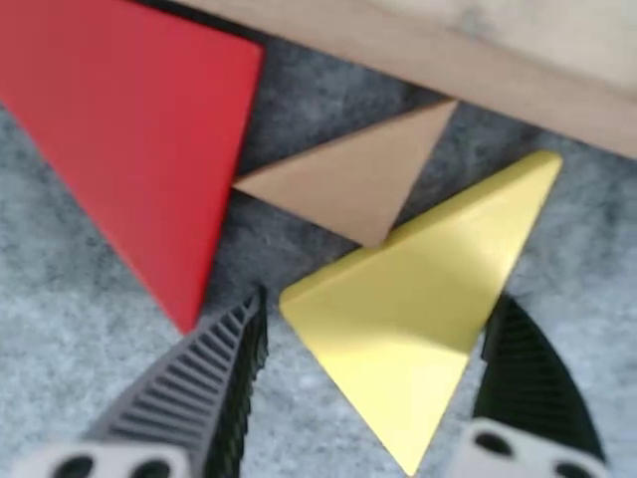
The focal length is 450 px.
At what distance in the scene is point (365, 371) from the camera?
123mm

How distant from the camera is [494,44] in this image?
0.302 ft

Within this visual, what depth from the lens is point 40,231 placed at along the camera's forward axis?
114 mm

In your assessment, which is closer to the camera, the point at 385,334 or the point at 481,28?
the point at 481,28

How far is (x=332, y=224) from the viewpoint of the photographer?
4.04 inches

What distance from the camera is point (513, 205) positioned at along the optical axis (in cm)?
10.2

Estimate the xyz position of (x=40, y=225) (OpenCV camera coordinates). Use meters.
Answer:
(-0.070, -0.005, 0.113)

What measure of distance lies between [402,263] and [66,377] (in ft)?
0.343

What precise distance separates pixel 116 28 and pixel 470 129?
75 millimetres

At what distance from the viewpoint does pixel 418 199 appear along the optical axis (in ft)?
0.357

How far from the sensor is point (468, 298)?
0.372 ft

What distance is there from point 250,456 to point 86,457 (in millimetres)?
84

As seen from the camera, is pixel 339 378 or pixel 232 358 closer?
pixel 232 358

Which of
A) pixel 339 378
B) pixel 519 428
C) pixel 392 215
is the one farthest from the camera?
pixel 339 378

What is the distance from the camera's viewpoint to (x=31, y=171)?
10.8 cm

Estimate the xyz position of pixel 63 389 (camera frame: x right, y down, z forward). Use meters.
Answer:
(-0.077, 0.044, 0.136)

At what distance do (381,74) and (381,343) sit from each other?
6.7 centimetres

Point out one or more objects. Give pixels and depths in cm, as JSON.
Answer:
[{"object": "tan triangle", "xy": [348, 189], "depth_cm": 9.9}, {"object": "red triangle", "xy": [140, 130], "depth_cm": 9.1}, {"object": "yellow triangle", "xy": [417, 309], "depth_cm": 11.5}]
